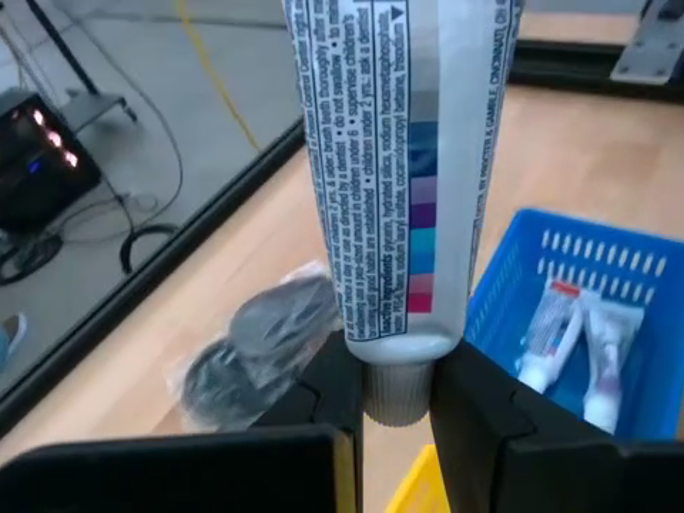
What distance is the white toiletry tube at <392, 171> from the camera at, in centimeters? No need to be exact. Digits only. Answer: 6
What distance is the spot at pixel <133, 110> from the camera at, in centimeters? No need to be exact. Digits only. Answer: 296
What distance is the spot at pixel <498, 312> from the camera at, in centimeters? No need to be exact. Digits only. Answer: 31
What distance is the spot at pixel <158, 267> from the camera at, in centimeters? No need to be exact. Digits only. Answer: 44
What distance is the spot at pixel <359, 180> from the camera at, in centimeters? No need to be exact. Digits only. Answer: 7
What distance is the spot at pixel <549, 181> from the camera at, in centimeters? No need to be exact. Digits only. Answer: 41
